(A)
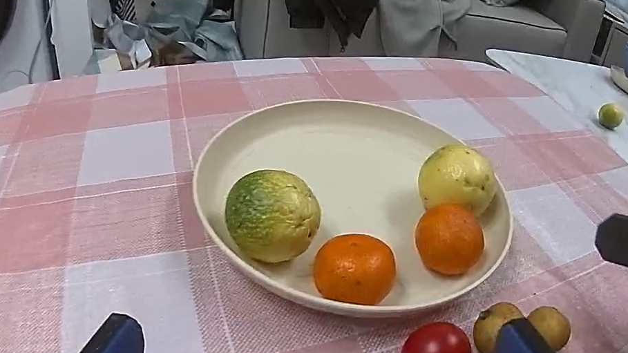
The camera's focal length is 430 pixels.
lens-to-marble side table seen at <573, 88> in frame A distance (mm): 775
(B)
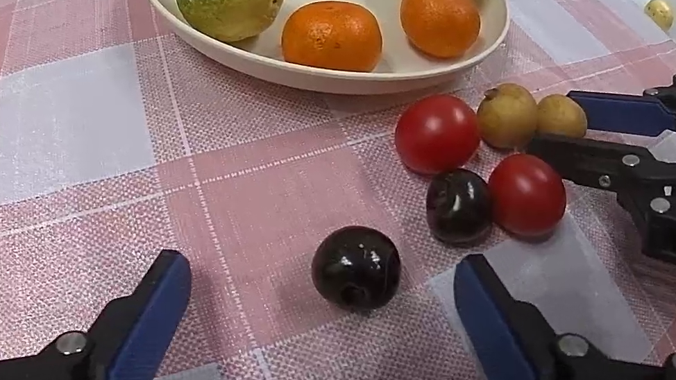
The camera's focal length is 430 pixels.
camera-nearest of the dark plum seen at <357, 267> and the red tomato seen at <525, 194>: dark plum
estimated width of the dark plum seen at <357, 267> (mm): 25
